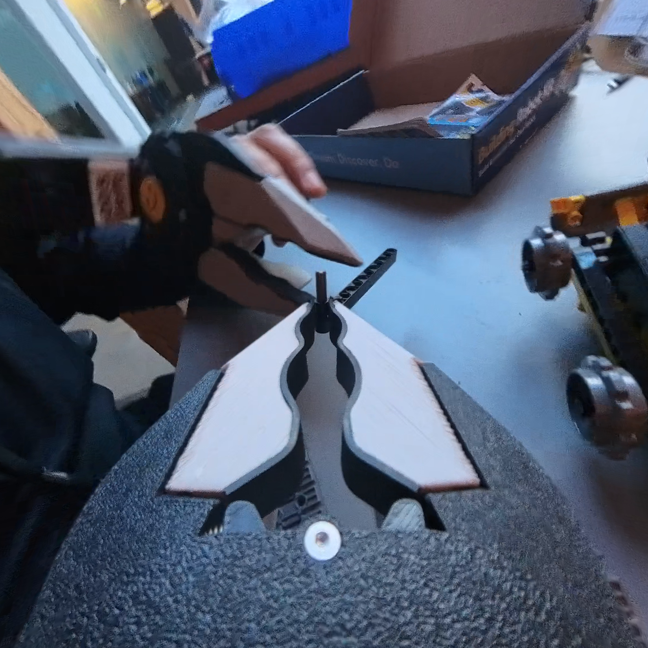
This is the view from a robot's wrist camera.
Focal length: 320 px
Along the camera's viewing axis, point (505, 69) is 17 inches out.
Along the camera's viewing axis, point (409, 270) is 11 inches out.
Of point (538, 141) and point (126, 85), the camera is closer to point (538, 141).
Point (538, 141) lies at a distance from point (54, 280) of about 20 inches.
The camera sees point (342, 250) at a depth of 6 inches.
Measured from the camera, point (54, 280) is 12 inches away.
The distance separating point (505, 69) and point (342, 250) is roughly 18 inches.
